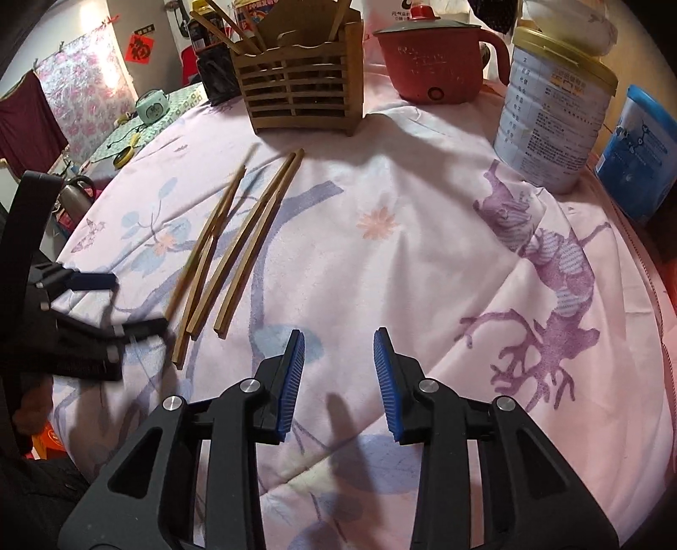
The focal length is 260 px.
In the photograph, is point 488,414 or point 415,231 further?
point 415,231

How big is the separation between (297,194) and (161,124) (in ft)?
5.273

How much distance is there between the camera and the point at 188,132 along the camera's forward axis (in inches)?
14.27

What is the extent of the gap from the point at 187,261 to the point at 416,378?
0.201m

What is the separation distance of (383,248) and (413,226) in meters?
0.033

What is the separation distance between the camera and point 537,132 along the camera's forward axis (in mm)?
180

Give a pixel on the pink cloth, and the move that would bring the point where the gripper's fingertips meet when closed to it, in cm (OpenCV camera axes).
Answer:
[381, 262], offset (2.8, -4.2, 5.1)

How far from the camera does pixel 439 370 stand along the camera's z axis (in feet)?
0.446

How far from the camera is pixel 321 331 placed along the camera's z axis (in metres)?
0.157

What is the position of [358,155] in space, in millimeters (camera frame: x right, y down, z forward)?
(20, -120, 254)

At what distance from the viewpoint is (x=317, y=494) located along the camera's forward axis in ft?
0.335

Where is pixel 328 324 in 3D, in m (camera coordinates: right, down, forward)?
(-0.006, 0.033, 0.159)

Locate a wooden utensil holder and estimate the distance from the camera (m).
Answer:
[301, 81], 0.231 m

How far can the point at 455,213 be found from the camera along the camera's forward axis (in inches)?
7.91

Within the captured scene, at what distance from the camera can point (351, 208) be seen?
8.34 inches

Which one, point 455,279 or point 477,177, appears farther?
point 477,177

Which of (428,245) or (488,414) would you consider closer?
(488,414)

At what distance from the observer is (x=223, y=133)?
328 mm

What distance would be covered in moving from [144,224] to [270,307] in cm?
20.1
